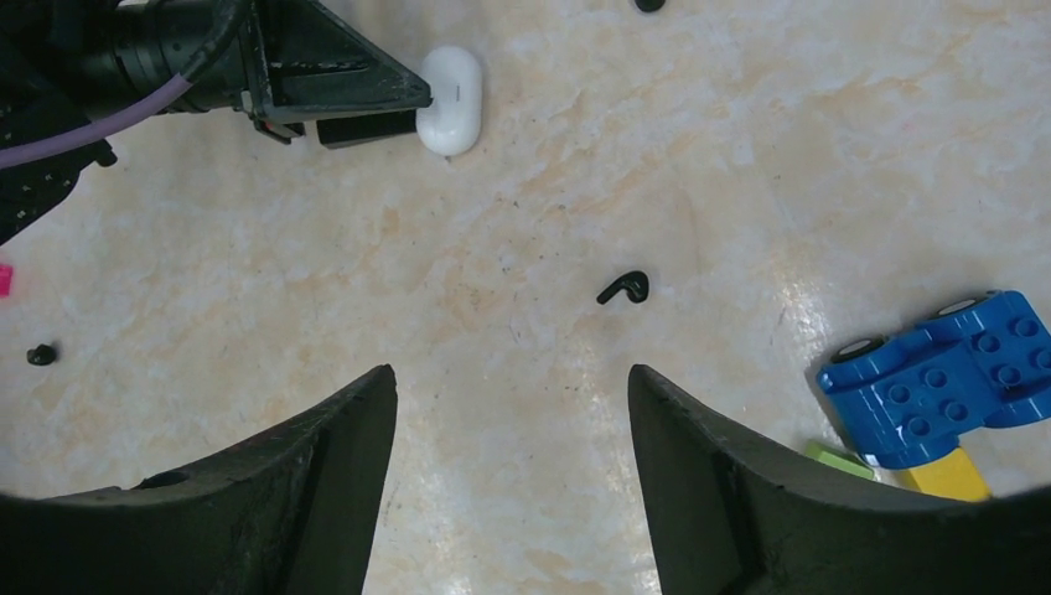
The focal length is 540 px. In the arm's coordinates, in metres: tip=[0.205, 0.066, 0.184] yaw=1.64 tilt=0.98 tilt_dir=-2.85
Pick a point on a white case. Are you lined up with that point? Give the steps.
White case: pixel (449, 82)
Spot straight below the gripper: (608, 357)
Error right in the image ≈ -0.090 m
Error up in the image ≈ 0.165 m
Image right, in the arm's axes = (cos(yaw), sin(yaw)) = (cos(1.64), sin(1.64)) = (-0.069, 0.998)
Image up, in the arm's axes = (-sin(yaw), cos(yaw)) = (-0.998, -0.069)
Move = error right · image right + error up · image up = -0.090 · (-0.069, 0.998) + 0.165 · (-0.998, -0.069) = (-0.158, -0.101) m
Target = tip + move = (0.205, 0.066) + (-0.158, -0.101) = (0.047, -0.035) m
Length of the move = √((-0.158)² + (-0.101)²) = 0.188 m
Lined up (within 0.02 m)? 0.188 ≥ 0.02, so no
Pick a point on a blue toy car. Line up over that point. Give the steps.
Blue toy car: pixel (942, 373)
Spot straight below the gripper: (608, 357)
Error right in the image ≈ 0.155 m
Error up in the image ≈ -0.004 m
Image right, in the arm's axes = (cos(yaw), sin(yaw)) = (cos(1.64), sin(1.64)) = (-0.069, 0.998)
Image up, in the arm's axes = (-sin(yaw), cos(yaw)) = (-0.998, -0.069)
Move = error right · image right + error up · image up = 0.155 · (-0.069, 0.998) + (-0.004) · (-0.998, -0.069) = (-0.007, 0.155) m
Target = tip + move = (0.205, 0.066) + (-0.007, 0.155) = (0.198, 0.221) m
Length of the move = √((-0.007)² + 0.155²) = 0.155 m
Lined up to begin with (within 0.02 m)? 0.155 ≥ 0.02, so no
